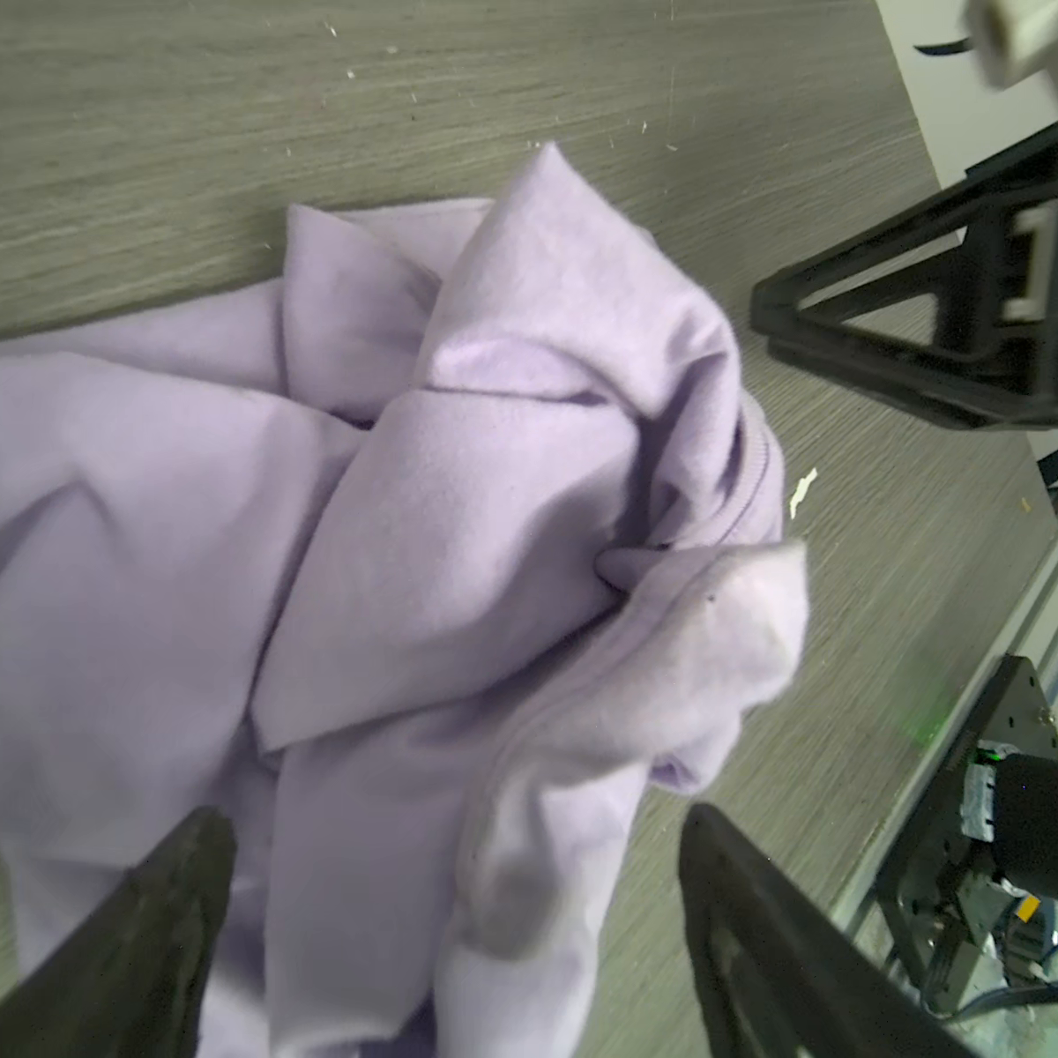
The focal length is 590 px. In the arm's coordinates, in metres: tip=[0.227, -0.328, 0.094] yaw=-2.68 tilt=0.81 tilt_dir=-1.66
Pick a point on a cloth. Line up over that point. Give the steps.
Cloth: pixel (334, 548)
Spot straight below the gripper: (299, 761)
Offset right in the picture ≈ -0.008 m, ignoring height (the point only appears right of the landing spot because of the viewpoint)
Offset up in the picture ≈ 0.049 m
Picture right, in the arm's axes = (cos(yaw), sin(yaw)) = (cos(-2.68), sin(-2.68)) = (-0.895, -0.445)
Picture up, in the arm's axes = (-sin(yaw), cos(yaw)) = (0.445, -0.895)
Move = offset right * picture right + offset up * picture up = -0.008 * (-0.895, -0.445) + 0.049 * (0.445, -0.895) = (0.029, -0.040) m
Goal = tip + move = (0.227, -0.328) + (0.029, -0.040) = (0.256, -0.368) m
Length of the move = sqrt(0.029^2 + (-0.040)^2) = 0.049 m
Lined up already (within 0.02 m)? 0.049 >= 0.02, so no
